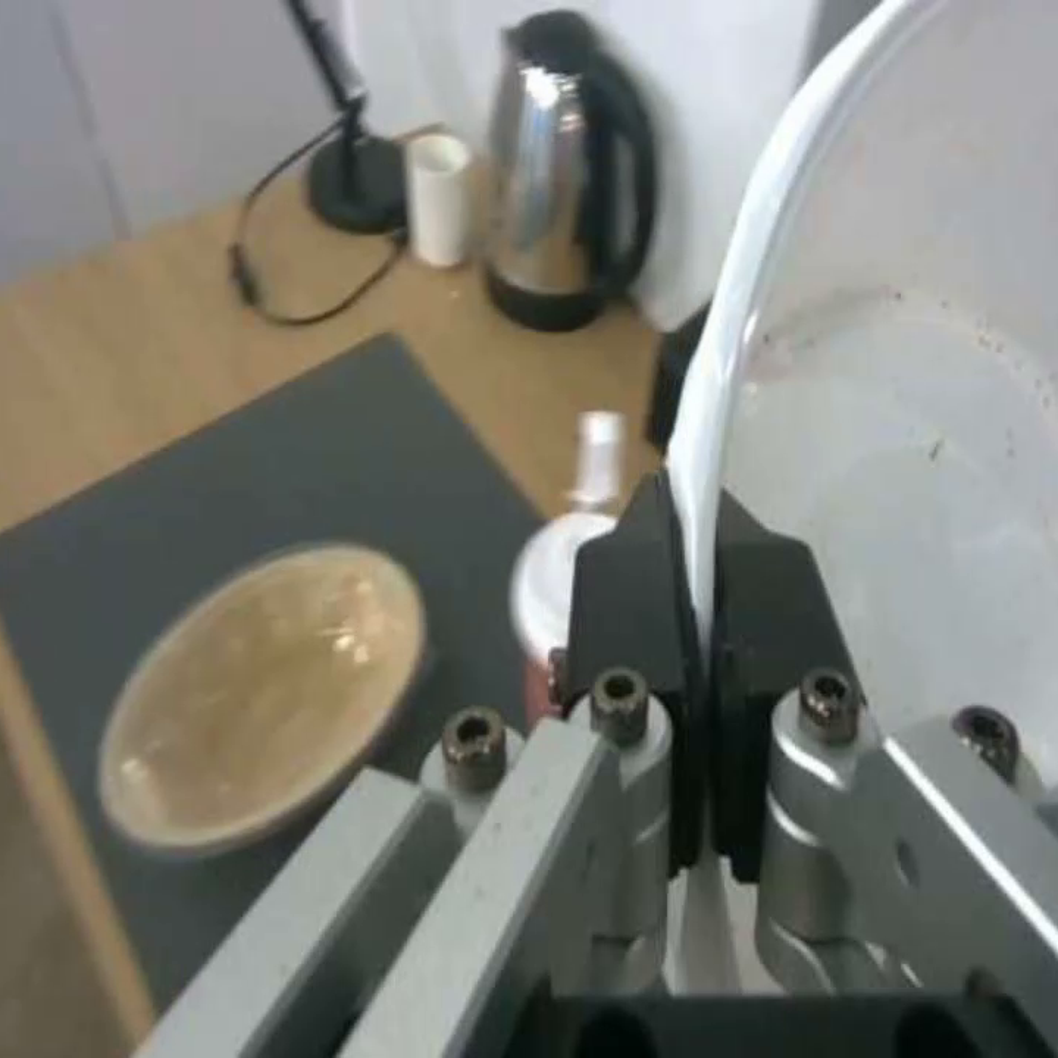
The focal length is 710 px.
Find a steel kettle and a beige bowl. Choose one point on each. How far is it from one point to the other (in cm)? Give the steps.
Steel kettle: at (567, 108), depth ≈ 70.6 cm
Beige bowl: at (272, 685), depth ≈ 53.3 cm
Offset across the image ≈ 45.2 cm
Depth offset = 70.6 − 53.3 = 17.3 cm
Distance = √(offset across the image² + depth offset²) = √(45.2² + 17.3²) = 48.4 cm
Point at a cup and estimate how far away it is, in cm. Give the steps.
Location: (440, 159)
Opposite edges: (407, 201), (470, 201)
Size in pixels = 470 − 407 = 63 px
Actual size ≈ 7.3 cm
Distance = focal length × actual size ÷ size in pixels = 710 × 7.3 ÷ 63 = 82.3 cm
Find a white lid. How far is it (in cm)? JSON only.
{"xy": [542, 578], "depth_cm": 41.8}
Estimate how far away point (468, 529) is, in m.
0.672
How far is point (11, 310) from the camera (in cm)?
72.1
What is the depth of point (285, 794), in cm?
45.9
